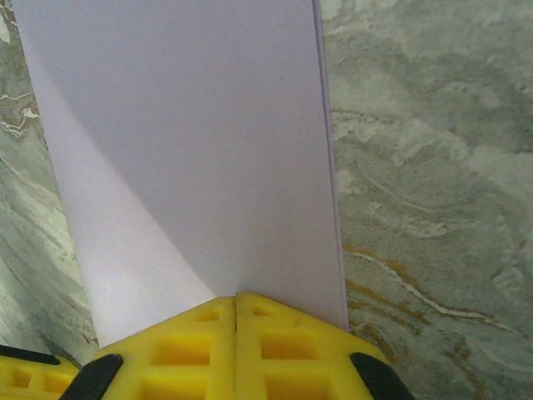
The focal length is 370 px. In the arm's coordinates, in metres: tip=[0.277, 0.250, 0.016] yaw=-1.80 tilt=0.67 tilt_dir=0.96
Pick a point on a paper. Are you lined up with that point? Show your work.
Paper: at (173, 58)
Spot straight below the gripper: (241, 309)
Offset right in the image ≈ -0.017 m
Offset up in the image ≈ 0.064 m
Image right, in the arm's axes = (cos(yaw), sin(yaw)) = (cos(-1.80), sin(-1.80)) = (-0.227, -0.974)
Image up, in the arm's axes = (-sin(yaw), cos(yaw)) = (0.974, -0.227)
Move = offset right × image right + offset up × image up = -0.017 × (-0.227, -0.974) + 0.064 × (0.974, -0.227) = (0.066, 0.002) m
New position = tip + move = (0.277, 0.250) + (0.066, 0.002) = (0.343, 0.252) m
Distance to move = √(0.066² + 0.002²) = 0.066 m
Lined up (within 0.02 m)? 0.066 ≥ 0.02, so no
